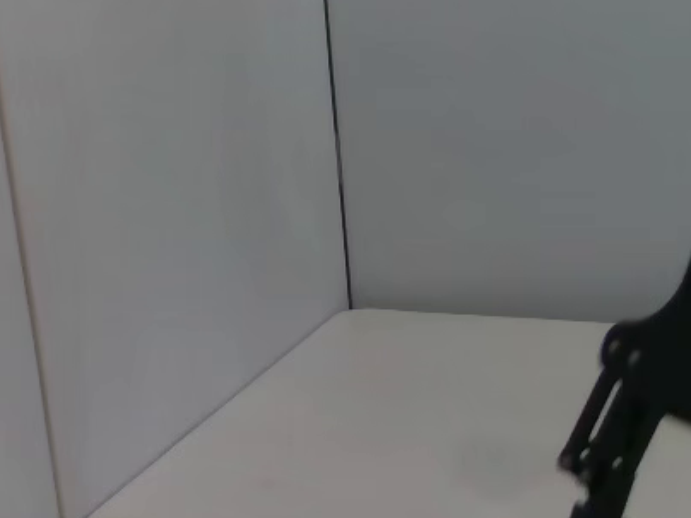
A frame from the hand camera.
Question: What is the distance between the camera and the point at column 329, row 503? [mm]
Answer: around 569 millimetres

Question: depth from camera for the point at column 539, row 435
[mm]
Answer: around 634 millimetres

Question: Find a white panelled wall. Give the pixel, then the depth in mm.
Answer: column 151, row 144, 599 millimetres

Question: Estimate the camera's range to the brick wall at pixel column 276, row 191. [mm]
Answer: not in frame

